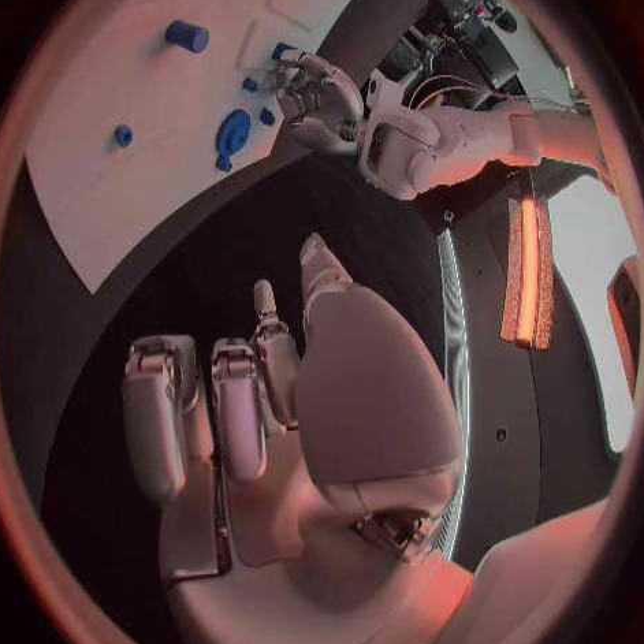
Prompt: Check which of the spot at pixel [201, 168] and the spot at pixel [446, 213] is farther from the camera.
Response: the spot at pixel [446, 213]

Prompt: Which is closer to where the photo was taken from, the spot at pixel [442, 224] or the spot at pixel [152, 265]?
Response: the spot at pixel [152, 265]

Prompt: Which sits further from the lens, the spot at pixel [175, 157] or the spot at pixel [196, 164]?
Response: the spot at pixel [196, 164]

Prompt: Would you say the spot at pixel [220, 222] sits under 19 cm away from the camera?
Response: no

